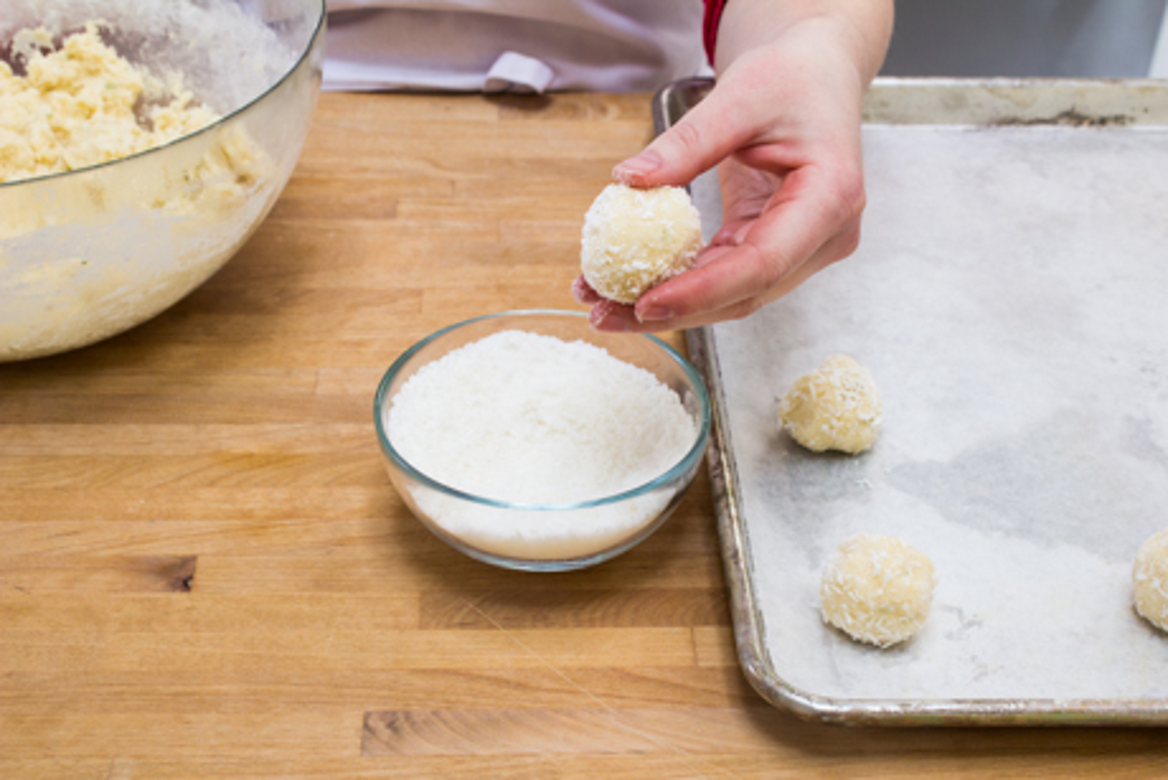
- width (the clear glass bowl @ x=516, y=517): 11 centimeters
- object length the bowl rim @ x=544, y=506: 11 centimeters
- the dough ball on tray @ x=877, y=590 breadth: 4 centimeters
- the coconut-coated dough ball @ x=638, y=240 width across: 4 centimeters
